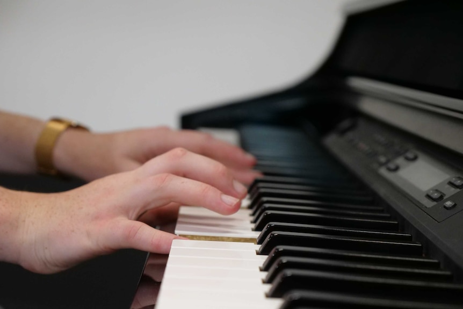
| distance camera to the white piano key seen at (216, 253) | 36.0 centimetres |
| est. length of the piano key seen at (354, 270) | 8.7 centimetres |
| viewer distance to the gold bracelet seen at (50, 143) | 55.4 centimetres |
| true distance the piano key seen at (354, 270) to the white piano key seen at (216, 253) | 7.1 centimetres |
